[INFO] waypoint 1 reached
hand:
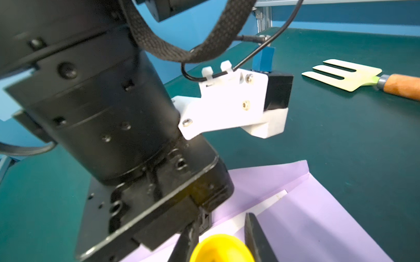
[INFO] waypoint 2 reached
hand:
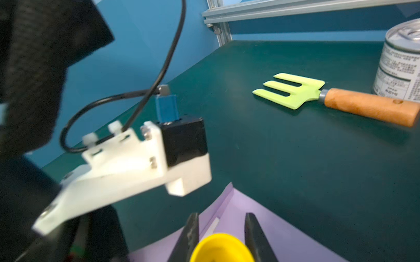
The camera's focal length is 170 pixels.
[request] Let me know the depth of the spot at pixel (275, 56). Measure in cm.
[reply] 39.0 centimeters
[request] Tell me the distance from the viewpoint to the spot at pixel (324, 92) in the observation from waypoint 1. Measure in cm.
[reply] 26.2 centimeters
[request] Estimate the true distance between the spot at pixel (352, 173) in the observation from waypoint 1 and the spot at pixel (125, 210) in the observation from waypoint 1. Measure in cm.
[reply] 19.7 centimeters
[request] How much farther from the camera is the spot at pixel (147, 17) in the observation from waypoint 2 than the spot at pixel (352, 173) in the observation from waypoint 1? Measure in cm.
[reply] 26.0 centimeters
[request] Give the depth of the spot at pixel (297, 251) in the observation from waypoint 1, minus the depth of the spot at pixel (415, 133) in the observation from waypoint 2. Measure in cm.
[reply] -2.9 centimeters
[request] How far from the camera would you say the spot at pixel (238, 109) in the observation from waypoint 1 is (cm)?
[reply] 10.8 centimeters
